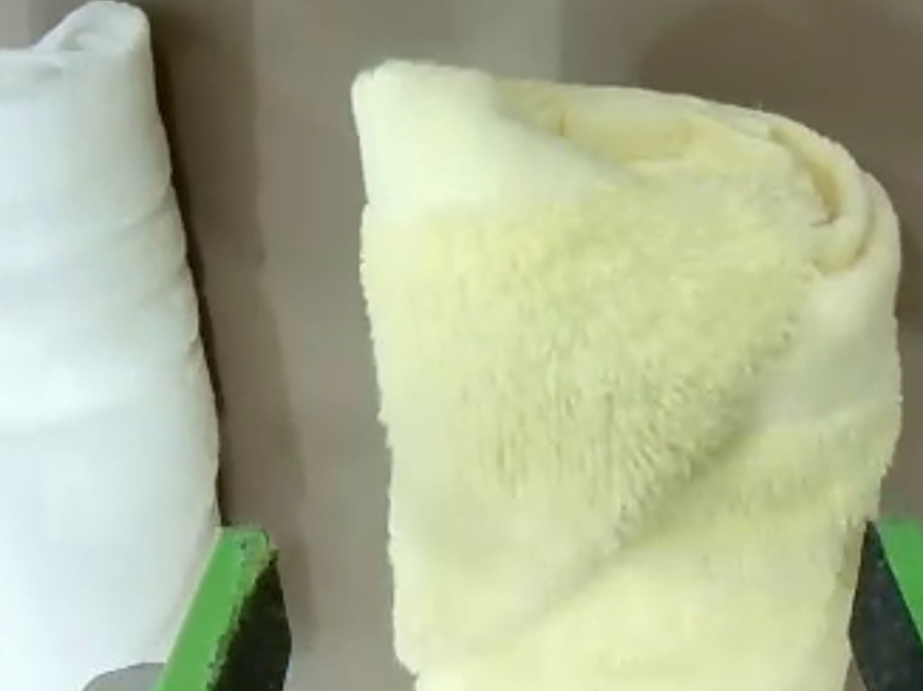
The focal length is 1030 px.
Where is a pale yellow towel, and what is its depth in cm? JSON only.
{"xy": [629, 446], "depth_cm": 12.2}
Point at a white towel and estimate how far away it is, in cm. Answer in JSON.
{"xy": [35, 329], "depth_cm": 20.2}
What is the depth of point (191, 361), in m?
0.24
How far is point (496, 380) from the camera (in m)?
0.12
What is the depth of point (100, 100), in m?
0.20
